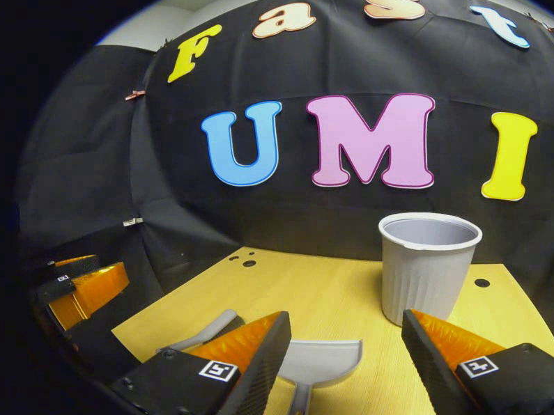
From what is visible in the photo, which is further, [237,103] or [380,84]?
[237,103]

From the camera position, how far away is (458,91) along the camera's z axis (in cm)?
30.5

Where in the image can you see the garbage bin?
[429,267]

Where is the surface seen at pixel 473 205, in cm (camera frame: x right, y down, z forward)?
(46.7, -1.3, 38.4)

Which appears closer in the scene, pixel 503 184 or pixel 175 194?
pixel 503 184

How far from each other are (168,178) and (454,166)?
0.886 metres

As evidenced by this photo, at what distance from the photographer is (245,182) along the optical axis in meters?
0.660

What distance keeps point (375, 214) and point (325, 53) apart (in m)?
0.494

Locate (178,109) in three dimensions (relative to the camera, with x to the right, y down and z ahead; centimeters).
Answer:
(-37.5, -38.3, 66.4)

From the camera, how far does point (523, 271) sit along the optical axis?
1.080ft

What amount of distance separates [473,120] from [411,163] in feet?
0.658

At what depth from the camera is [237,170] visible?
25.86 inches

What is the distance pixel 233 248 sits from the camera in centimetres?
79.7

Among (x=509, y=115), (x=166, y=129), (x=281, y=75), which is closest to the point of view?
(x=509, y=115)

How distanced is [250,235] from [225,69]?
2.034ft

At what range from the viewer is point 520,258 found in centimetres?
33.5

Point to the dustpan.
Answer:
(314,367)

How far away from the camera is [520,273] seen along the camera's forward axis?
1.104 feet

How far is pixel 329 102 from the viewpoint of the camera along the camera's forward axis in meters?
0.462
